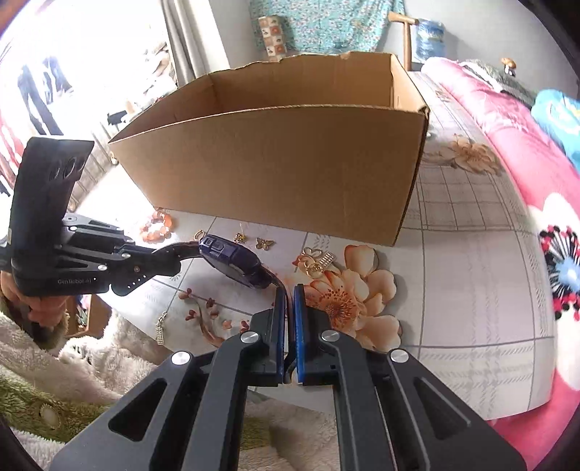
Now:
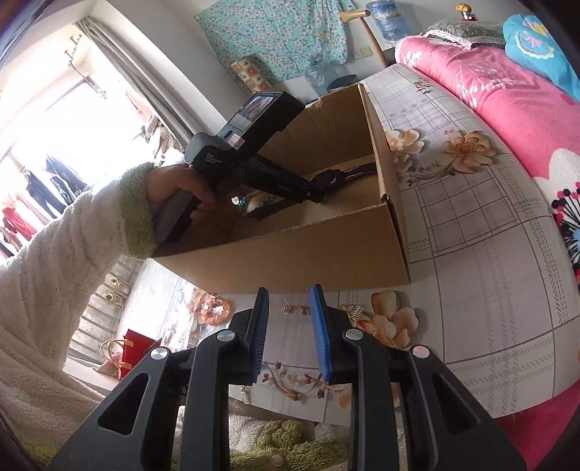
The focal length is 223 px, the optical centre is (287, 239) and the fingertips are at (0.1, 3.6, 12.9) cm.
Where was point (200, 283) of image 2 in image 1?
[149, 190]
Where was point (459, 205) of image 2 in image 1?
[456, 193]
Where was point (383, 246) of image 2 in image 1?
[389, 181]
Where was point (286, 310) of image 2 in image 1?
[238, 238]
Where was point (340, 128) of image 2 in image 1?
[355, 87]
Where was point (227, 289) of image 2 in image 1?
[175, 204]
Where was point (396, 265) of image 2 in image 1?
[390, 214]
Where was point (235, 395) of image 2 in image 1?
[149, 332]
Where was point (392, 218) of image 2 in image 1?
[422, 136]
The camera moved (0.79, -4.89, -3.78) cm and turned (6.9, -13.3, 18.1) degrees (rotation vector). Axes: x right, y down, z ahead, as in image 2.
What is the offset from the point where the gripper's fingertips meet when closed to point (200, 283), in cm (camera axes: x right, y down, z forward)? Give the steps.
Match in image 1: (149, 190)
Lens distortion: too large to triangulate
Depth ≈ 30.2 cm
Right of the camera ≈ -12.6 cm
Down from the camera ≈ 6.3 cm
From the fingertips = (right, down, depth) - fingertips = (-12.6, 6.3, 30.2) - (0.1, 3.6, 12.9) = (-12.7, 2.7, 17.3) cm
Between the fingers? no
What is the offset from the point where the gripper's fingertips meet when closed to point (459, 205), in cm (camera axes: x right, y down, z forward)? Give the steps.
Match in image 1: (456, 193)
Lens distortion: large, but it mostly cancels out here
Corrected for the turn = (456, 193) rotated by (-6.9, 13.3, -18.1) degrees = (521, 144)
Shift in x = 521 - 459 = 62 px
Pixels from centre = 521 - 287 = 234 px
Depth = (focal length · move right - pixels from centre · move ahead) / shift = (223 · 0.79 - 234 · (-3.78)) / 62 = (176.17 - (-884.52)) / 62 = 1060.69 / 62 = 17.1 cm
Right of the camera ≈ 17.1 cm
Down from the camera ≈ -3.4 cm
From the fingertips = (right, down, depth) - fingertips = (17.1, -3.4, 17.1) - (0.1, 3.6, 12.9) = (17.0, -7.0, 4.2) cm
Between the fingers? no
